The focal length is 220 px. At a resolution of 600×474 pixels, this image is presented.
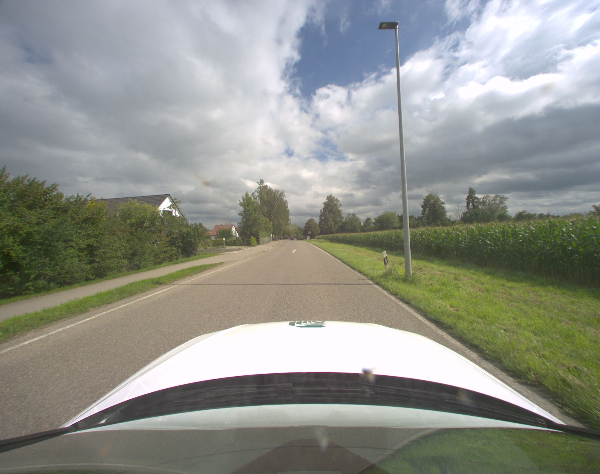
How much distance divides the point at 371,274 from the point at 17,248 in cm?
1355

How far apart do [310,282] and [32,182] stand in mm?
13217

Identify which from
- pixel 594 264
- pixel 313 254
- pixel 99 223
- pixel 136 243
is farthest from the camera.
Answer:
pixel 313 254

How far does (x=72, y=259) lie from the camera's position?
33.5 feet

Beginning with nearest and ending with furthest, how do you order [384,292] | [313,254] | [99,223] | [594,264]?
[384,292], [594,264], [99,223], [313,254]

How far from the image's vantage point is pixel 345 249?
24.0m

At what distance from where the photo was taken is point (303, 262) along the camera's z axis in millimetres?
13533

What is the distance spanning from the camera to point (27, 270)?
9722mm

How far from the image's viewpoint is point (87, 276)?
34.8 ft

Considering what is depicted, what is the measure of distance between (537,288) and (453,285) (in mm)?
2233

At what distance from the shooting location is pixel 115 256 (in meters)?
12.3

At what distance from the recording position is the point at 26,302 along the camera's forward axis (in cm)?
757

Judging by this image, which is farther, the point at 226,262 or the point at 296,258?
the point at 296,258

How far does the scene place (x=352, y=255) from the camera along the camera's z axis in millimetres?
17132

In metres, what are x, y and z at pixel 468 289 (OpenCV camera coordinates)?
(4.24, 1.37, 5.77)

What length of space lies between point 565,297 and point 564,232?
4583 mm

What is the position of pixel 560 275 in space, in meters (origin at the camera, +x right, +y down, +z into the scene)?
(8.78, 1.36, 7.70)

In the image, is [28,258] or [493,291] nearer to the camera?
[493,291]

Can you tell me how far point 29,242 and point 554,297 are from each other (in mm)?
17395

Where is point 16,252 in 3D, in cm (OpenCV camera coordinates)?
(-1090, 65, 851)

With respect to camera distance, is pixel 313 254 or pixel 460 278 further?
pixel 313 254

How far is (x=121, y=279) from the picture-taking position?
36.2 feet

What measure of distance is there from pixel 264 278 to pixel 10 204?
10.8m
